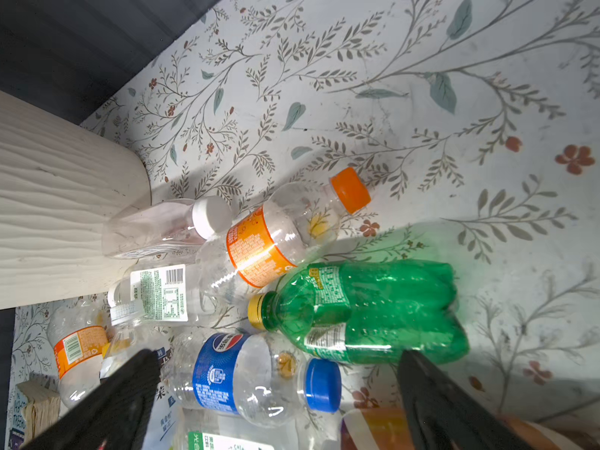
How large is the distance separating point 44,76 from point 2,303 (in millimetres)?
367

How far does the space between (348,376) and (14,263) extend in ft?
1.059

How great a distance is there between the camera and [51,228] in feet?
0.781

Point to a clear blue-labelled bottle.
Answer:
(227, 373)

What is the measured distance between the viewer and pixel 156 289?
264mm

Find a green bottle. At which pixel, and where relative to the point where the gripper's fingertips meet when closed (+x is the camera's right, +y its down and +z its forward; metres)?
(373, 307), offset (0.056, 0.003, 0.080)

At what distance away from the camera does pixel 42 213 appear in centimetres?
23.0

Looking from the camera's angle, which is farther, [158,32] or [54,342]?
[158,32]

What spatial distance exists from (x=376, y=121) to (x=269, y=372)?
0.689 ft

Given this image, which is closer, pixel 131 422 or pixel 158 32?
pixel 131 422

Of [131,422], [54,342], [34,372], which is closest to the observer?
[131,422]

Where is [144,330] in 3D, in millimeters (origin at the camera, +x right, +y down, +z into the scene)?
(-165, 104, 257)

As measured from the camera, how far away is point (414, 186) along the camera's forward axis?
8.11 inches

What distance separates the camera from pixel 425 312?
0.158 m

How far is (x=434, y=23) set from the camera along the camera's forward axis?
0.696 feet

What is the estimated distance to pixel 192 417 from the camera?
9.63 inches

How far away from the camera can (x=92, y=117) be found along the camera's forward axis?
17.94 inches

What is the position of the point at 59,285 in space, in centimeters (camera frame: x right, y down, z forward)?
(-27.8, 6.5, 27.2)

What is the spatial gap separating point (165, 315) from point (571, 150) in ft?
1.138

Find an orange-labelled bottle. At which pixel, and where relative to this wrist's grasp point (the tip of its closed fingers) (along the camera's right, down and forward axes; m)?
(267,244), offset (-0.019, -0.035, 0.101)
